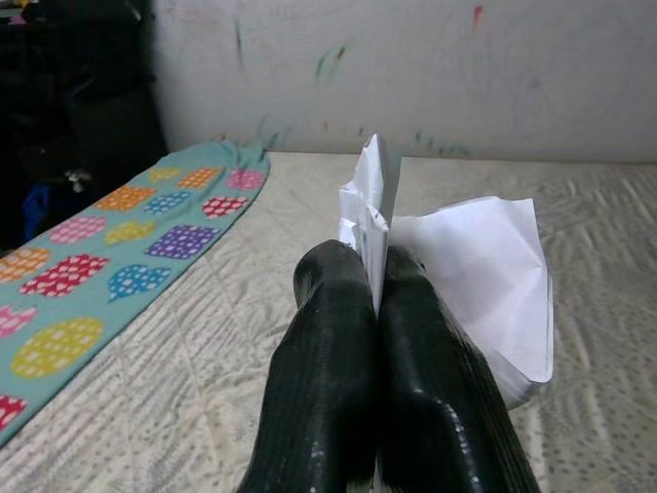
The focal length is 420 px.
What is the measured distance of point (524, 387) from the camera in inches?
3.42

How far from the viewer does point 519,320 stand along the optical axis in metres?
0.098

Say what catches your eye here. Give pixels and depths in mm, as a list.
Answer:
- crumpled white paper [482, 277]: 109 mm

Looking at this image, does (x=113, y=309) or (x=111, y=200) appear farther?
(x=111, y=200)

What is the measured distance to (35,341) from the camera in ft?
2.423

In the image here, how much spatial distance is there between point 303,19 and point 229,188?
57.9 centimetres

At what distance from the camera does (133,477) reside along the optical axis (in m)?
0.510

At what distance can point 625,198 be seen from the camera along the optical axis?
0.990m

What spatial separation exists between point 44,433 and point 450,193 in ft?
3.151

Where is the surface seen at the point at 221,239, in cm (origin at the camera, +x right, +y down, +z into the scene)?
(-25.0, -0.6, 98.8)

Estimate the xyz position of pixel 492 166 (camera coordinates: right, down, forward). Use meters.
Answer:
(0.483, -0.221, 1.217)

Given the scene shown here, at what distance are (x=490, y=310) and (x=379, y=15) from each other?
4.278ft

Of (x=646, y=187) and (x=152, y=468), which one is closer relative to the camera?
(x=152, y=468)

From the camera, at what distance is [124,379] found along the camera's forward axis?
0.646m

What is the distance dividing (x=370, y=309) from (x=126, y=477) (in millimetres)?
580

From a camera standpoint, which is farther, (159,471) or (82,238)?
(82,238)

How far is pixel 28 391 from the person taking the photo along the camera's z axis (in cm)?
64.0

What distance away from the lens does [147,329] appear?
29.19 inches
